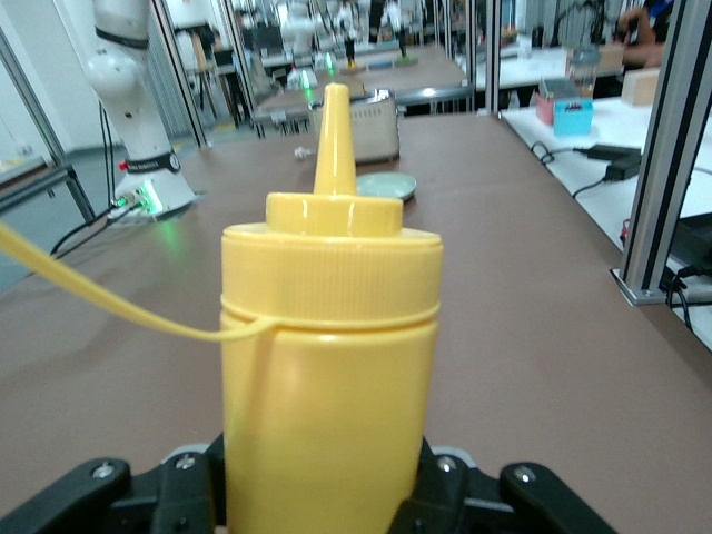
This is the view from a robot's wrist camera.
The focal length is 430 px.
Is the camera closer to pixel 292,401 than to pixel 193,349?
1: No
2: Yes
2
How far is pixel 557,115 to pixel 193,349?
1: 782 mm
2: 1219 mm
2
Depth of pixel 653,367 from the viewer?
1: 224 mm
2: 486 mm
2
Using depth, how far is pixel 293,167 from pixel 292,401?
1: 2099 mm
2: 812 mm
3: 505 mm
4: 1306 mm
4
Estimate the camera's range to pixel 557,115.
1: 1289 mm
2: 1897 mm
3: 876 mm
1
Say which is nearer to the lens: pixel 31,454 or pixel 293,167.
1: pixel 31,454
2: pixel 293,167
1
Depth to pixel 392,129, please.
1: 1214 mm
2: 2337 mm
1
